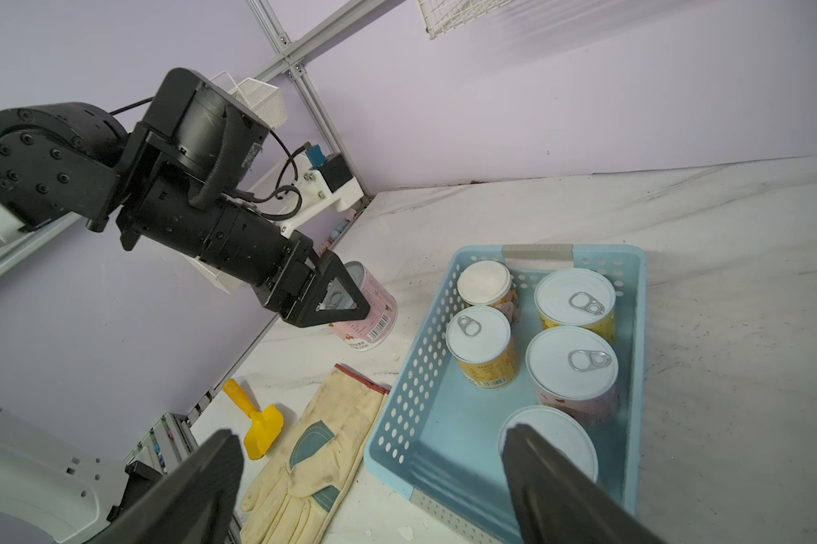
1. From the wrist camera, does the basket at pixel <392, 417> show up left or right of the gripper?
Right
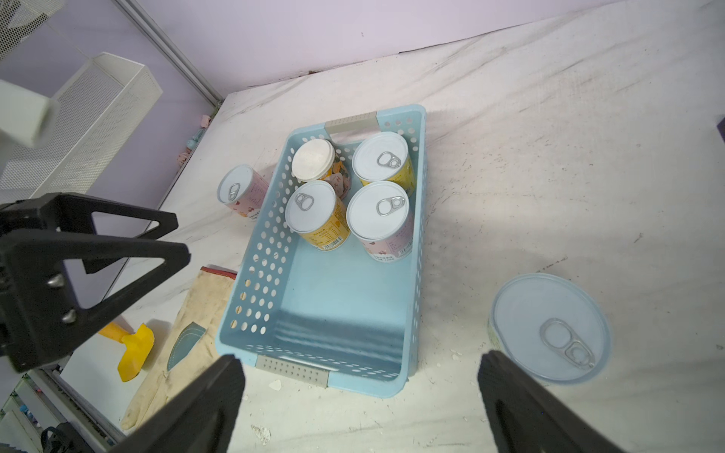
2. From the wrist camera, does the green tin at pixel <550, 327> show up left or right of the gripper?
Right
